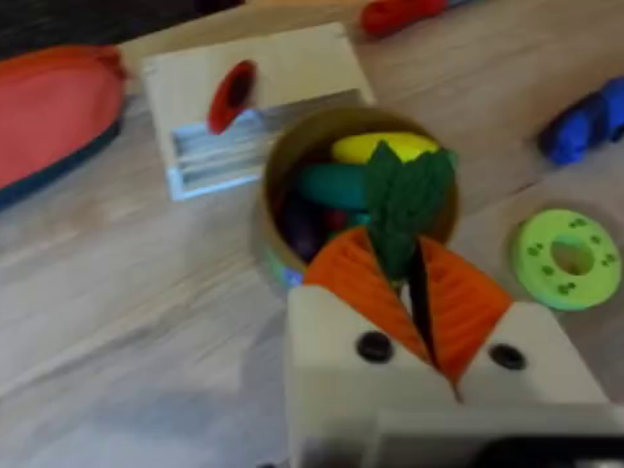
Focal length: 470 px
If I'm looking through this camera, how far away is the point at 217,47 (cm)? Format: JSON

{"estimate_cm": 44.3}

Can you tell how far the point at 575,154 is from the camera (cm)? Format: JSON

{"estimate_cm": 47.5}

I'd like the distance from the camera to the point at 115,419. In cm, please. Format: JSON

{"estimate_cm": 33.1}

the depth at the point at 356,170 (cm)? Format: JSON

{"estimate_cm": 35.0}

Tell me the distance from the camera to the point at 247,437. In cm, please. Format: JSON

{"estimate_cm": 34.1}

Taking depth into account, what's the distance between the point at 217,47 and the point at 356,170 (cm)? Format: JSON

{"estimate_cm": 20.1}

Compute the depth of the point at 38,427 in camera coordinates. In cm, please. Format: JSON

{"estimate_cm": 32.1}

What distance separates the point at 38,427 from the point at 273,112 (cm)? Format: JSON

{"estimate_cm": 31.0}

